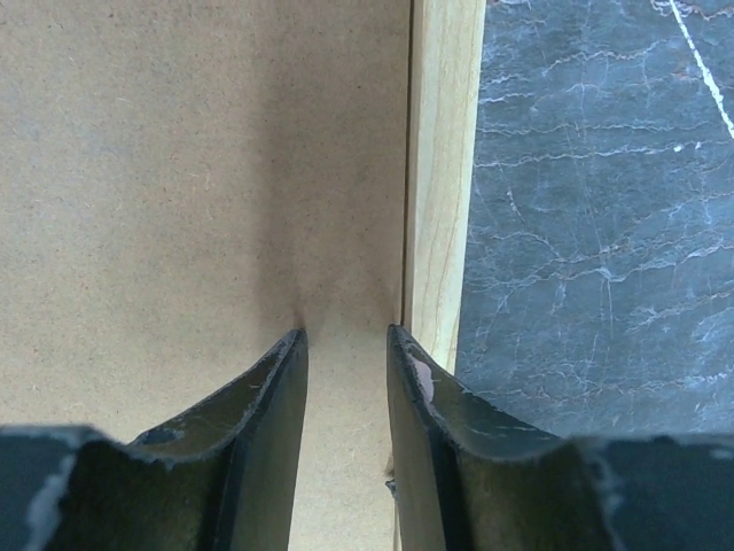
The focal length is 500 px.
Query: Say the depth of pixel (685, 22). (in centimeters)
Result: Approx. 14.3 centimeters.
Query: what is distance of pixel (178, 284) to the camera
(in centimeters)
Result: Approx. 13.5 centimeters.
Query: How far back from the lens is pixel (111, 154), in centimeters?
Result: Approx. 12.0 centimeters.
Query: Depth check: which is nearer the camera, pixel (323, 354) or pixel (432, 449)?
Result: Pixel (432, 449).
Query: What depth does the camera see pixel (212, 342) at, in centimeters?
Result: Approx. 14.5 centimeters.
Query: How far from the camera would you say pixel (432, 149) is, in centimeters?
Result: Approx. 13.7 centimeters.
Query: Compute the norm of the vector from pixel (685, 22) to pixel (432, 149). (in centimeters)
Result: Approx. 8.2 centimeters.
